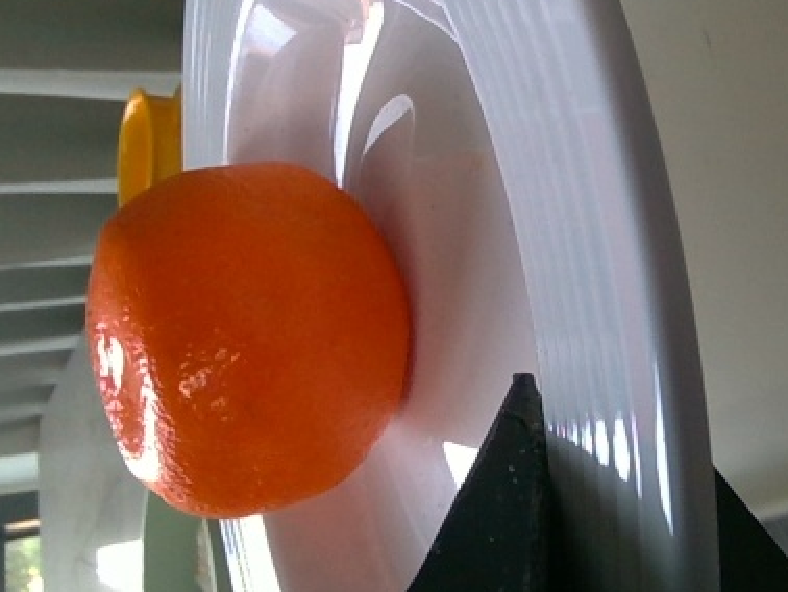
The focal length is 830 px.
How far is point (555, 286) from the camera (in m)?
0.07
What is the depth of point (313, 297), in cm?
15.1
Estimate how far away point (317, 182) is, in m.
0.17
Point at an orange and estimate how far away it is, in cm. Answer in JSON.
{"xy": [251, 311], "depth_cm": 14.6}
